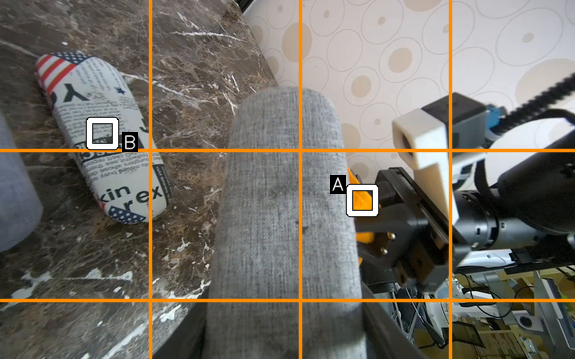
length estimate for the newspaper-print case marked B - 159 mm
